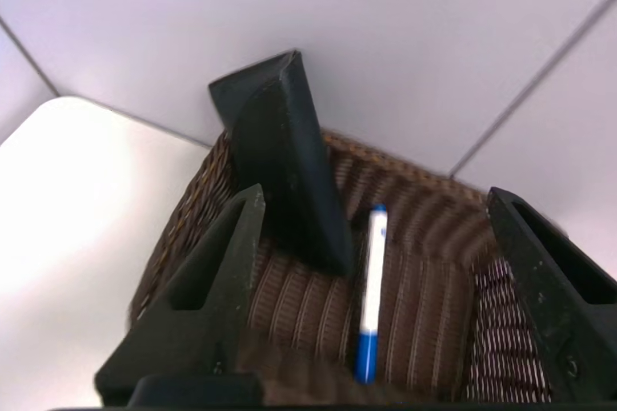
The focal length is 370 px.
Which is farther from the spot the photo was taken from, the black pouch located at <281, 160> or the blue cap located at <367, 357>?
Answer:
blue cap
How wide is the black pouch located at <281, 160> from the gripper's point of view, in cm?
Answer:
7.3
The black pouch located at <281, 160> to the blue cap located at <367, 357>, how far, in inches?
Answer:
7.2
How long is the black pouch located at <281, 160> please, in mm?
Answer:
160
